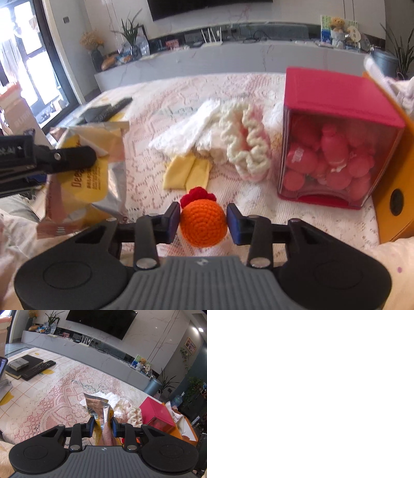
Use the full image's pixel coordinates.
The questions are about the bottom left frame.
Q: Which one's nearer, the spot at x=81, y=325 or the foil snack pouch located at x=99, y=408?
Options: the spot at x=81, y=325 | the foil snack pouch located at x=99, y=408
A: the foil snack pouch located at x=99, y=408
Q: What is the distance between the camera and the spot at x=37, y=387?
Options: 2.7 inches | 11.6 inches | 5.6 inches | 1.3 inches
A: 11.6 inches
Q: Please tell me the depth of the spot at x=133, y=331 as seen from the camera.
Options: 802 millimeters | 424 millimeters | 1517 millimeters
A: 1517 millimeters
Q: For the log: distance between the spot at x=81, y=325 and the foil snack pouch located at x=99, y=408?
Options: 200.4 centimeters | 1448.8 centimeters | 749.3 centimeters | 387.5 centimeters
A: 200.4 centimeters
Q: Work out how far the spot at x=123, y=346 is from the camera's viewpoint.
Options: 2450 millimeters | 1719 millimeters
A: 1719 millimeters
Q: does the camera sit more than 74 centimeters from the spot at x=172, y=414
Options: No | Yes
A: No
